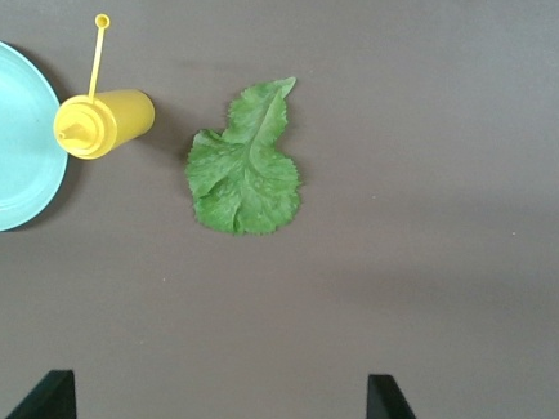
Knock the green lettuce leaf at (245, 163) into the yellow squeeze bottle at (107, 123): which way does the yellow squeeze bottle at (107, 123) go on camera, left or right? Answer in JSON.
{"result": "left"}
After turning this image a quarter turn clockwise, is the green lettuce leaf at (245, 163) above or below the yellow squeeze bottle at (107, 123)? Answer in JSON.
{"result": "below"}
